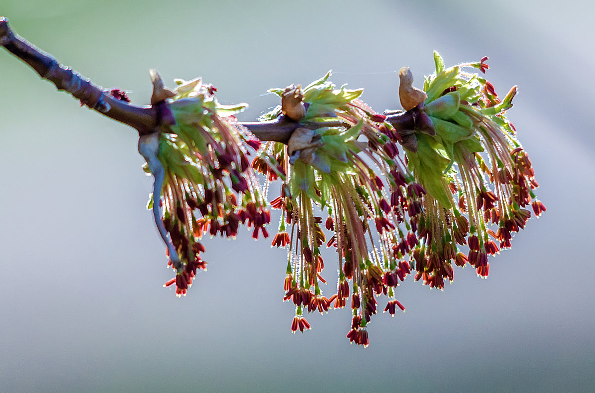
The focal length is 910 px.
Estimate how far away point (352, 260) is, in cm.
12.5
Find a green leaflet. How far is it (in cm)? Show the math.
Location: (430, 170)
Edges: (417, 135), (446, 207)
Apparent size = √((446 - 417)² + (207 - 135)²) = 78 px
Actual size ≈ 1.1 cm
Depth = focal length · actual size / apparent size = 910 · 1.1 / 78 = 12.8 cm
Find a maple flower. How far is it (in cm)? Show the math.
Location: (203, 178)
Edges: (184, 294), (200, 78)
Apparent size = √((200 - 184)² + (294 - 78)²) = 217 px
Actual size ≈ 2.7 cm
Depth = focal length · actual size / apparent size = 910 · 2.7 / 217 = 11.3 cm
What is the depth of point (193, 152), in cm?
11.0
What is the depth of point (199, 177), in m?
0.111
